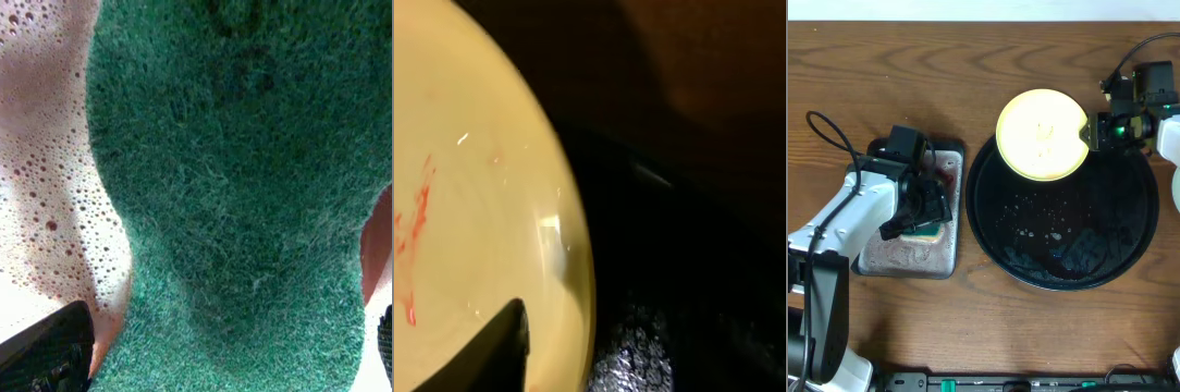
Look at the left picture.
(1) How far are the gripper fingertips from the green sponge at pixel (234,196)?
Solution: Around 3.8 centimeters
